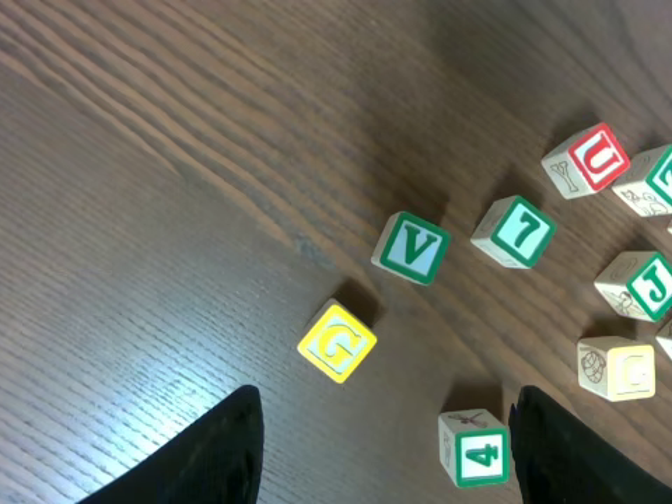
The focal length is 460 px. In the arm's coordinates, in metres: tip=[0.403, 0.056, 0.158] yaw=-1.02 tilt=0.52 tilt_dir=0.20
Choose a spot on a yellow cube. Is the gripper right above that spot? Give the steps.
Yellow cube: pixel (339, 342)
Going straight down, the gripper lands at: (330, 328)
Error right in the picture ≈ 0.005 m
Error up in the picture ≈ -0.008 m
Picture right, in the arm's axes = (cos(yaw), sin(yaw)) = (cos(-1.02), sin(-1.02)) = (0.523, -0.852)
Picture up, in the arm's axes = (-sin(yaw), cos(yaw)) = (0.852, 0.523)
Move = error right × picture right + error up × picture up = 0.005 × (0.523, -0.852) + (-0.008) × (0.852, 0.523) = (-0.004, -0.008) m
Goal = tip + move = (0.403, 0.056) + (-0.004, -0.008) = (0.399, 0.048) m
Distance to move = √((-0.004)² + (-0.008)²) = 0.009 m
Lined up (within 0.02 m)? 0.009 < 0.02, so yes
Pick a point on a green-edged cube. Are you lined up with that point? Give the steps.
Green-edged cube: pixel (410, 251)
Going straight down, the gripper lands at: (330, 328)
Error right in the picture ≈ 0.041 m
Error up in the picture ≈ 0.040 m
Picture right, in the arm's axes = (cos(yaw), sin(yaw)) = (cos(-1.02), sin(-1.02)) = (0.523, -0.852)
Picture up, in the arm's axes = (-sin(yaw), cos(yaw)) = (0.852, 0.523)
Move = error right × picture right + error up × picture up = 0.041 × (0.523, -0.852) + 0.040 × (0.852, 0.523) = (0.056, -0.014) m
Goal = tip + move = (0.403, 0.056) + (0.056, -0.014) = (0.459, 0.042) m
Distance to move = √(0.056² + (-0.014)²) = 0.058 m
Lined up (within 0.02 m)? 0.058 ≥ 0.02, so no
